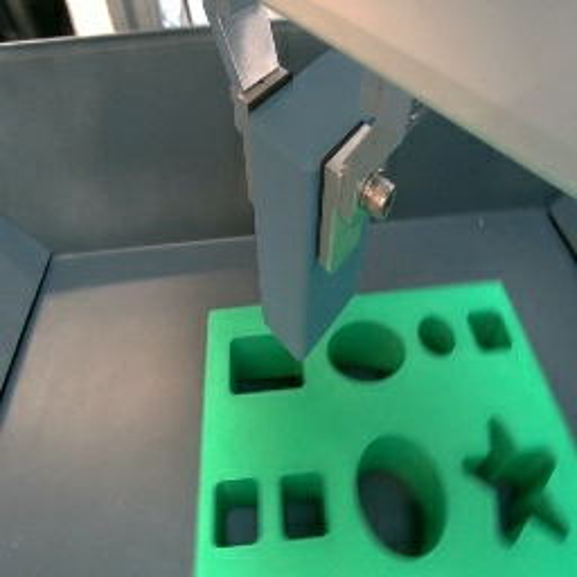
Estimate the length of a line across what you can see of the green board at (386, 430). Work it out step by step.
True size ≈ 22.6 cm
Edges: (203, 430), (566, 430)
Apparent size = 566 - 203 = 363 px
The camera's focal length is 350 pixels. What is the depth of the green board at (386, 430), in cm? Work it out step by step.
Distance = focal length · true size / apparent size = 350 · 22.6 / 363 = 21.8 cm
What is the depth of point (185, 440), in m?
0.27
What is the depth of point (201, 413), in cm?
28.1
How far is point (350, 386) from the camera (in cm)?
23.4
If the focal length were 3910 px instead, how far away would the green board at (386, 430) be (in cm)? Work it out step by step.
Distance = focal length · true size / apparent size = 3910 · 22.6 / 363 = 243.4 cm
